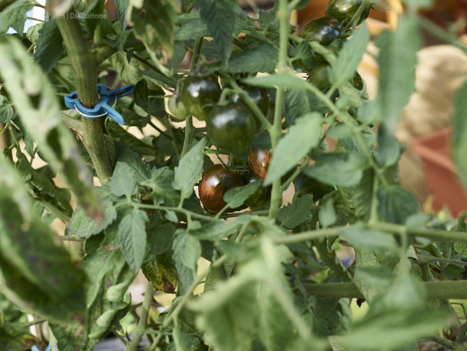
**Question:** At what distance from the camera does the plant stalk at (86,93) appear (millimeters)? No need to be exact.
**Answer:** 521

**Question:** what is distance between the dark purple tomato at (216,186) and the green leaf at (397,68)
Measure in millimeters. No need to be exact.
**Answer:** 232

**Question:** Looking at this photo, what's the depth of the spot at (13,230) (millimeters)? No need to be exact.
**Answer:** 390

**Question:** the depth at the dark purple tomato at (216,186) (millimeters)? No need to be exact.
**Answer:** 577

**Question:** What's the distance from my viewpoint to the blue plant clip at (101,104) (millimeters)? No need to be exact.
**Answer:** 540

